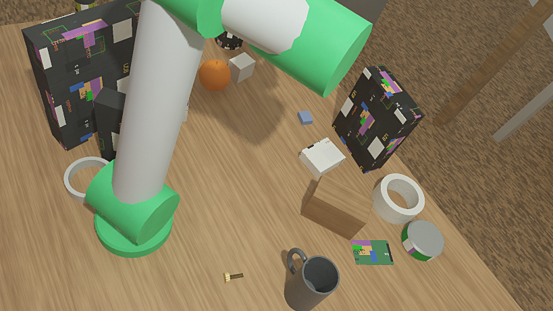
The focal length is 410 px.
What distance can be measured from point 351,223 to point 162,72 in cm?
50.0

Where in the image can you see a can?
(423, 240)

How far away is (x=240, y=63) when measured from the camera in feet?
3.319

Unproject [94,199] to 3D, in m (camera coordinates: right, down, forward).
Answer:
(-0.291, 0.070, 0.650)

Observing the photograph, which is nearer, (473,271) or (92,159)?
(92,159)

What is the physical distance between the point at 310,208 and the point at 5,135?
2.051 ft

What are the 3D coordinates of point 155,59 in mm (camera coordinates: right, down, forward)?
(-138, -110, 462)

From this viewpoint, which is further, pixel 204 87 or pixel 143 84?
pixel 204 87

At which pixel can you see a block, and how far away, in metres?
[337,207], 0.797 metres

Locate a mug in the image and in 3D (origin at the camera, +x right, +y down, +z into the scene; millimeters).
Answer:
[315, 276], at (72, 224, 760)

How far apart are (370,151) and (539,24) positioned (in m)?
1.383

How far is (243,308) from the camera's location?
0.727 meters

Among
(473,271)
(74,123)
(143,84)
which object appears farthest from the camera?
(473,271)

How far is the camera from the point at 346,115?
0.977 metres

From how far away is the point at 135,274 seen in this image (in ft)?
2.336

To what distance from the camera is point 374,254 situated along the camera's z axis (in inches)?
33.75

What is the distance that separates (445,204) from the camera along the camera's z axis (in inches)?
78.60

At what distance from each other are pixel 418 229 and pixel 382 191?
0.353 feet

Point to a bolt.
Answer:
(231, 276)

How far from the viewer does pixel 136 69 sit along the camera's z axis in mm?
483

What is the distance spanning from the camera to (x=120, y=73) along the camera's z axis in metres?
0.767
